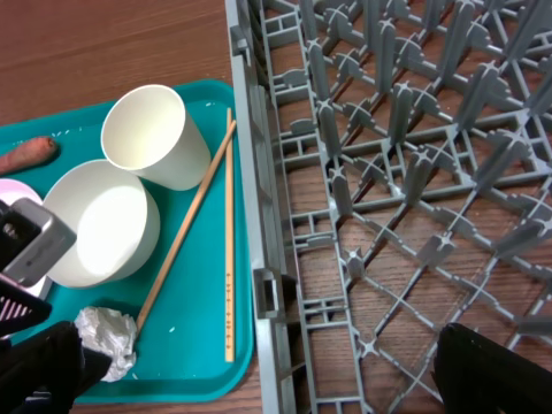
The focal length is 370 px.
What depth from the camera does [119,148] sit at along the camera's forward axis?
30.9 cm

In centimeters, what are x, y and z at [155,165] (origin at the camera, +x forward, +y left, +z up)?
(28.8, 9.4, 3.3)

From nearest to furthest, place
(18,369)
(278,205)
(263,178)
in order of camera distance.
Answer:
(18,369) → (263,178) → (278,205)

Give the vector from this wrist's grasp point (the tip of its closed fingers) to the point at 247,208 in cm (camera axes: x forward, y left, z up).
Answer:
(14.2, 1.3, 3.3)

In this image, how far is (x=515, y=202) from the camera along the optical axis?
278 millimetres

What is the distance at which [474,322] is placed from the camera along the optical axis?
276 millimetres

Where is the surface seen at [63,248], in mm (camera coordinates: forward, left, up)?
(223, 131, -26)

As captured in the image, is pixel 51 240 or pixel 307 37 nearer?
pixel 51 240

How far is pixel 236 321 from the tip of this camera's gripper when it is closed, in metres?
0.232

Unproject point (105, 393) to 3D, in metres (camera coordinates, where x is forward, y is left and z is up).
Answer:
(0.317, 0.149, -0.163)

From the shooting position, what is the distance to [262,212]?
24.3 centimetres

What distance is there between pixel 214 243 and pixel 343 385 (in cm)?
16.0

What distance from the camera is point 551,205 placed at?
0.282 m

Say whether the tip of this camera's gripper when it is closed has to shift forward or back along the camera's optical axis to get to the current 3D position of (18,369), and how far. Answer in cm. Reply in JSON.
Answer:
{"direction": "back", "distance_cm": 2.6}

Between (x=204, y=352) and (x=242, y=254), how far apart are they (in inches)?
3.52

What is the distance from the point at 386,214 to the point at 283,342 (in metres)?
0.141

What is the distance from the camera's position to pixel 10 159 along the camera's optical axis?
40.7 centimetres

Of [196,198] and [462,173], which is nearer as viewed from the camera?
[462,173]

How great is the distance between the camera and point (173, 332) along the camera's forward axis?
32.9 centimetres

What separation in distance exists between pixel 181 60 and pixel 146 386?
0.341m

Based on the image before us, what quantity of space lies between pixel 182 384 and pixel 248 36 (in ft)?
0.970

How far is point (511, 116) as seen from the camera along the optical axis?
0.983 feet

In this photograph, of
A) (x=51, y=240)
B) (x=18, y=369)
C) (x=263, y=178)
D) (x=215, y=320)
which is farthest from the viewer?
(x=215, y=320)

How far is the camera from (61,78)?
462 millimetres

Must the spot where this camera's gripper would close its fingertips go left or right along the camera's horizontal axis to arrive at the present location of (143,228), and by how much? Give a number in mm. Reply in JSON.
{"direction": "left", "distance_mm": 111}

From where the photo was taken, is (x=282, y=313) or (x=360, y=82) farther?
(x=360, y=82)

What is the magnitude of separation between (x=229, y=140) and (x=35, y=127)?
0.837 feet
